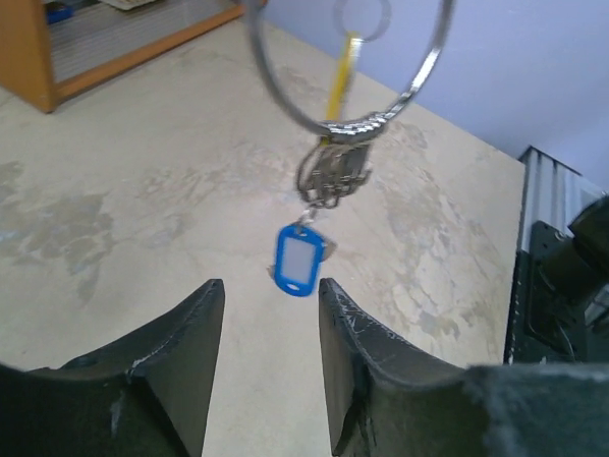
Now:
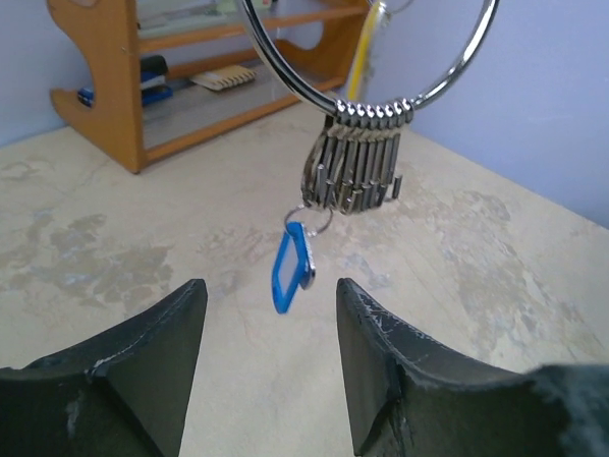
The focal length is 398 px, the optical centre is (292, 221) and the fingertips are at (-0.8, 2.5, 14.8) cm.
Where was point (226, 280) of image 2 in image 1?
[171, 224]
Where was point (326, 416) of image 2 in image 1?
[283, 341]
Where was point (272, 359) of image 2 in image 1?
[230, 298]
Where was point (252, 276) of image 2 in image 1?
[196, 217]
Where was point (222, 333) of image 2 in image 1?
[175, 277]
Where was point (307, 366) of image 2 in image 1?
[260, 299]
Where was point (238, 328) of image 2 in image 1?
[190, 270]
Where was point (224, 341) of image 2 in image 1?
[178, 284]
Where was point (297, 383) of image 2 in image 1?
[253, 315]
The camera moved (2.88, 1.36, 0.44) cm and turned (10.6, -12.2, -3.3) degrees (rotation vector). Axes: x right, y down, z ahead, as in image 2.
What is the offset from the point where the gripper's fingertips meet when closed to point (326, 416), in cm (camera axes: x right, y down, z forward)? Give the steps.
In image 1: (283, 341)
Lens distortion: small
Corrected for the turn = (283, 341) rotated by (-10.6, 12.2, 3.3) degrees = (362, 432)
Shift in x = 362 - 326 = 36 px
Pixels from centre = 362 - 292 = 70 px
Depth = (focal length * move right - pixels from centre * move ahead) / shift = (398 * 2.88 - 70 * 0.44) / 36 = (1146.24 - 30.8) / 36 = 1115.44 / 36 = 31.0 cm
Right of the camera ≈ 2.7 cm
Down from the camera ≈ 15.4 cm
From the fingertips = (right, down, depth) - fingertips = (2.7, 15.4, 31.0) - (-0.8, 2.5, 14.8) = (3.5, 12.9, 16.2) cm
Between the fingers? no
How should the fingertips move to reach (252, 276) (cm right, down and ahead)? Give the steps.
In image 1: (196, 217)
Lens distortion: small
Corrected for the turn = (196, 217) rotated by (-10.6, 12.2, 3.3) degrees = (280, 288)
Shift in x = 280 - 252 = 28 px
Pixels from centre = 280 - 292 = -12 px
Depth = (focal length * move right - pixels from centre * move ahead) / shift = (398 * 2.88 - (-12) * 0.44) / 28 = (1146.24 - (-5.28)) / 28 = 1151.52 / 28 = 41.1 cm
Right of the camera = (x - centre x) * depth / focal length = (252 - 292) * 41.1 / 398 = -4.1 cm
Down from the camera = (y - centre y) * depth / focal length = (276 - 221) * 41.1 / 398 = 5.7 cm
From the fingertips = (right, down, depth) - fingertips = (-4.1, 5.7, 41.1) - (-0.8, 2.5, 14.8) = (-3.3, 3.2, 26.3) cm
Between the fingers? no
